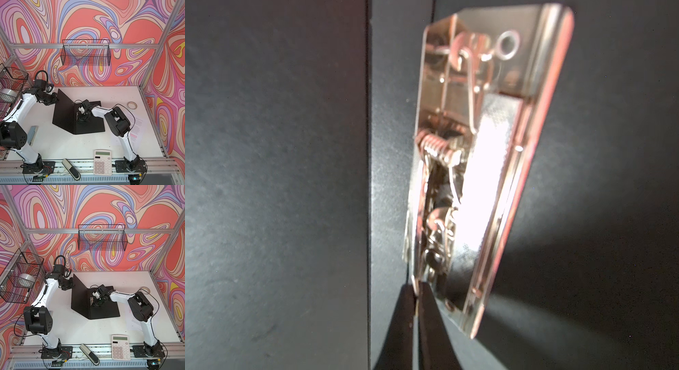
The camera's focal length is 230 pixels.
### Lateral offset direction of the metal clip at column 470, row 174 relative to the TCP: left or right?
Right

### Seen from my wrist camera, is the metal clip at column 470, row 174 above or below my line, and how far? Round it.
0.05 m up

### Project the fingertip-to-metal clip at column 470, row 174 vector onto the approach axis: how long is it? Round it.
About 0.01 m

